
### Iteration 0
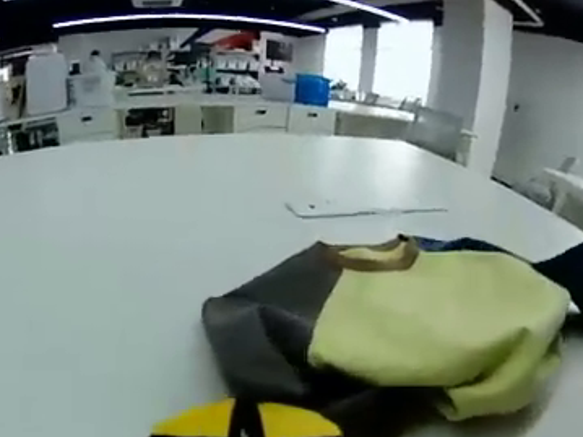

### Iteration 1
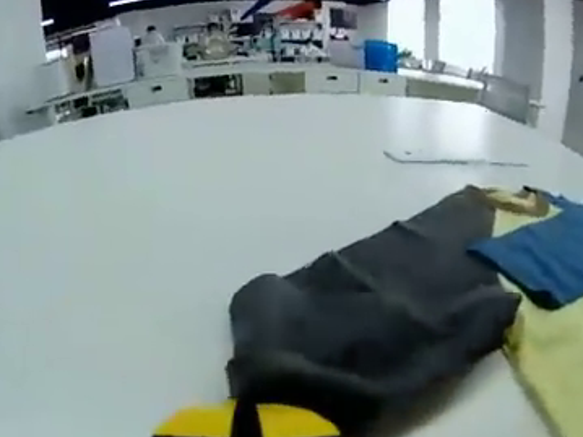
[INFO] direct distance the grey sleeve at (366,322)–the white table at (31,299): 22.4 cm
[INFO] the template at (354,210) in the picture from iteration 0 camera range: 49.3 cm
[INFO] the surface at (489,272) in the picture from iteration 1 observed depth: 22.6 cm
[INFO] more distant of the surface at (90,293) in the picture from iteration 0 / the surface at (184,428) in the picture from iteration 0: the surface at (90,293) in the picture from iteration 0
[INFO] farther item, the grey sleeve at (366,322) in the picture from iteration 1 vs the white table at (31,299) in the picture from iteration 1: the white table
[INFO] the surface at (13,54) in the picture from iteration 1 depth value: 172.3 cm
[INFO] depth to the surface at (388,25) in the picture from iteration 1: 640.5 cm
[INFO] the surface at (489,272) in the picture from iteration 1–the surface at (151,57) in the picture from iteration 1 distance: 230.9 cm
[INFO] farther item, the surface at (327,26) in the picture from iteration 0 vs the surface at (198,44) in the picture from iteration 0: the surface at (327,26) in the picture from iteration 0
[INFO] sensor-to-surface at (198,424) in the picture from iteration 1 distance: 8.4 cm
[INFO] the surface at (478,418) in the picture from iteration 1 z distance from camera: 13.0 cm
